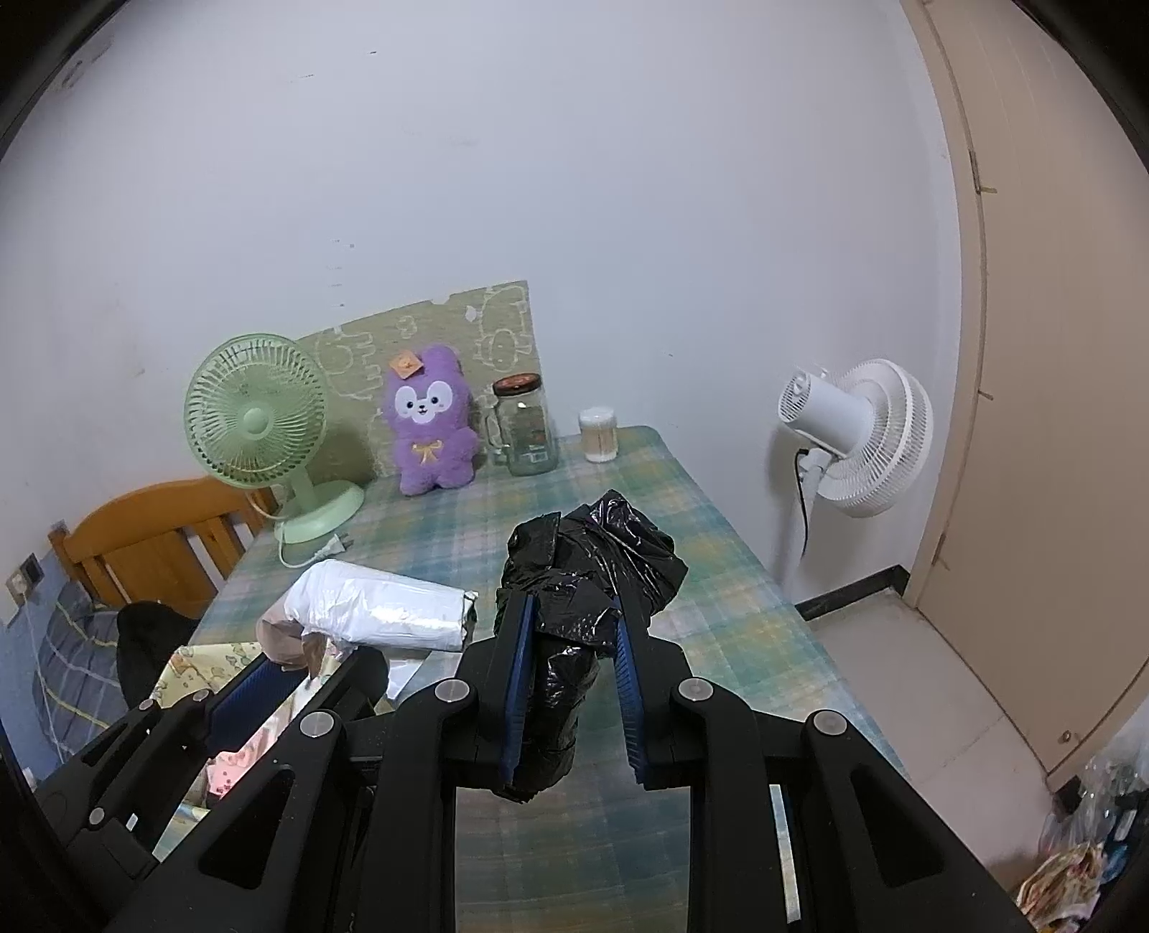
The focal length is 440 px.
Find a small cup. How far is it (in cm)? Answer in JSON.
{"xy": [596, 423], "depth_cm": 63.9}
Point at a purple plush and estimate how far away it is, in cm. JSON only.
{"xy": [424, 406], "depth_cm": 62.6}
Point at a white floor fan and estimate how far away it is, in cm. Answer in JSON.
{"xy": [867, 423], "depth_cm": 61.1}
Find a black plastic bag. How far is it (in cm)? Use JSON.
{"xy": [572, 558], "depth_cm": 13.4}
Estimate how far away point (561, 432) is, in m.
0.768
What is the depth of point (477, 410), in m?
0.721
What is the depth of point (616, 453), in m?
0.676
